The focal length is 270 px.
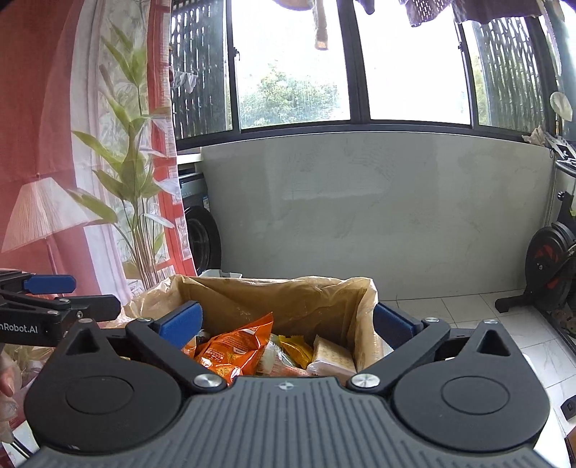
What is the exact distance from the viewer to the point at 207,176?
4.928 feet

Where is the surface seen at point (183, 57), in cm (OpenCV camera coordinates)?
(-71.0, -124.6, 143.5)

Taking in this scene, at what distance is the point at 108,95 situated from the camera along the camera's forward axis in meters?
0.496

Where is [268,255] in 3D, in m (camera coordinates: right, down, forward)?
(-0.108, 0.101, 1.593)

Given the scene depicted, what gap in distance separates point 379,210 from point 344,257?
13.18 inches

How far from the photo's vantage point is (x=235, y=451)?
0.118 feet

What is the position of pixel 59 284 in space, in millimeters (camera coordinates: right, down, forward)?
(-215, 44, 183)

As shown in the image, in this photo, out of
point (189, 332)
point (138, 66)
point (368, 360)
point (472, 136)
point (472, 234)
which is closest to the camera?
point (189, 332)

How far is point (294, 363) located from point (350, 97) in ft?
4.761

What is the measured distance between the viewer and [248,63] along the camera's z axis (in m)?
1.356

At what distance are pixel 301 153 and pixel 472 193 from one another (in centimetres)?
99.3

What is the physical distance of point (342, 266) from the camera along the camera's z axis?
60.07 inches

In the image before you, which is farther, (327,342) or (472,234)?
(472,234)

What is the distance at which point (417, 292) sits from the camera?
148.4 cm

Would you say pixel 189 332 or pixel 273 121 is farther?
pixel 273 121

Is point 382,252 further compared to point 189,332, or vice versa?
point 382,252

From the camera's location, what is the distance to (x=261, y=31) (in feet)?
4.149

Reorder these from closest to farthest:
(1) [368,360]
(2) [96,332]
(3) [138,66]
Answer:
(2) [96,332] → (1) [368,360] → (3) [138,66]

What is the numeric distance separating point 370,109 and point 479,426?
1.579 meters

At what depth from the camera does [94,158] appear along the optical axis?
49.5 cm

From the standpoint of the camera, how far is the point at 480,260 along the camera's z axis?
1332 millimetres

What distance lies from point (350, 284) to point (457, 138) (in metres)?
1.319

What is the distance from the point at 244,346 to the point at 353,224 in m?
1.239
